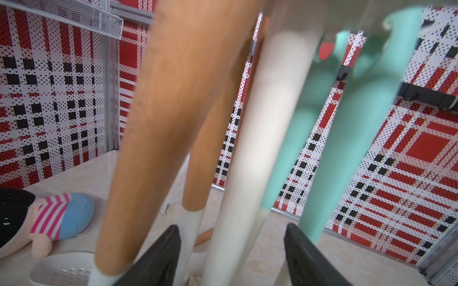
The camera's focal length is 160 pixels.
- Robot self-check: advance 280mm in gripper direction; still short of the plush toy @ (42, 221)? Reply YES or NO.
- NO
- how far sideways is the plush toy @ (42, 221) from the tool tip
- left by 0.342m
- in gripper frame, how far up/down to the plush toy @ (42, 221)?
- down by 0.163m
